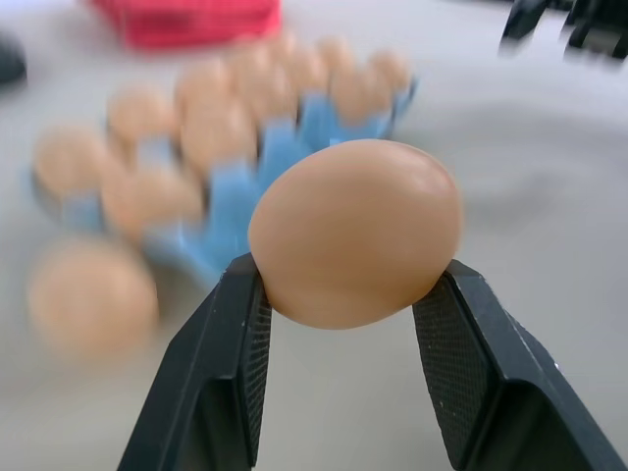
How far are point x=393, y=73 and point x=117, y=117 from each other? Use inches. About 7.4 in apart.
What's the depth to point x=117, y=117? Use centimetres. Roughly 21.2 cm.
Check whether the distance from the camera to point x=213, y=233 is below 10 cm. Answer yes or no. No
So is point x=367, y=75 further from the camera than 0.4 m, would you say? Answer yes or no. No
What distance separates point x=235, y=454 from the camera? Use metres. Looks like 0.066 m.
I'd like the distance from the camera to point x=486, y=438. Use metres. 0.063 m from the camera.
